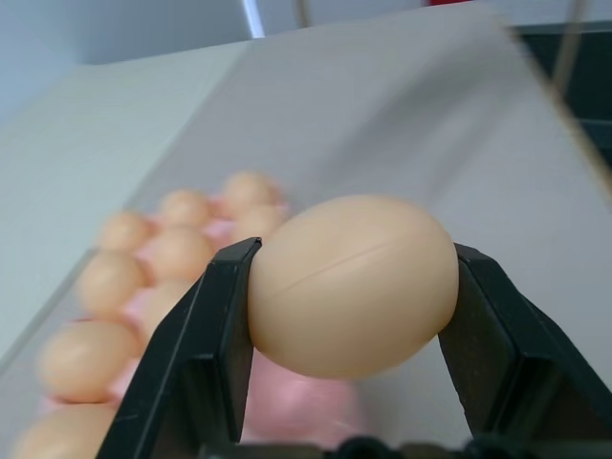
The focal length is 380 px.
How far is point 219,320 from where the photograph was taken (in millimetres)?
66

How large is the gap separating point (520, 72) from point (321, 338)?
420 mm

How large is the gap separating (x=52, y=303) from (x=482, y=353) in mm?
293

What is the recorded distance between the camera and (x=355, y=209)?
8.3 centimetres

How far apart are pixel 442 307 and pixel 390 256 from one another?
16mm

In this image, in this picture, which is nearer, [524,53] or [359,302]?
[359,302]

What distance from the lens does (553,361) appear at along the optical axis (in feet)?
0.20

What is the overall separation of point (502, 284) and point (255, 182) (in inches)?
7.78

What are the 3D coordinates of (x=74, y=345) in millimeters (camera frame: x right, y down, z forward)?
(-108, 53, 172)

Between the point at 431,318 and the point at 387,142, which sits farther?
the point at 387,142

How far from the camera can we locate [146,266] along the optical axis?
0.713 feet

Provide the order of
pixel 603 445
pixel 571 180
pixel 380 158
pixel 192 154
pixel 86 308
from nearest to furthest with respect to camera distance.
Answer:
1. pixel 603 445
2. pixel 86 308
3. pixel 571 180
4. pixel 380 158
5. pixel 192 154

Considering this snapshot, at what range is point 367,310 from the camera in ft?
0.24

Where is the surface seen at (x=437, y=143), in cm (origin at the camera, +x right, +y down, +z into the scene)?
(11.1, -7.3, 31.3)

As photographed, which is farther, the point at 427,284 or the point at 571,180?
the point at 571,180

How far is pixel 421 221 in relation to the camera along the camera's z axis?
0.08m

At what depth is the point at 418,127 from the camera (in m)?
0.34

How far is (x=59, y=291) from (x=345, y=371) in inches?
10.77

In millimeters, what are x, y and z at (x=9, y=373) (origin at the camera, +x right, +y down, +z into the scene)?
(-182, 87, 226)

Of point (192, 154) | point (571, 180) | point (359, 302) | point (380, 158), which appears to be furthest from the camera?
point (192, 154)

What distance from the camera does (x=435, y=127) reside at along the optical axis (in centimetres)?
33.3

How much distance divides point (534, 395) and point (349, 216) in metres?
0.05

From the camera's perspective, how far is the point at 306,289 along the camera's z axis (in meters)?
0.07
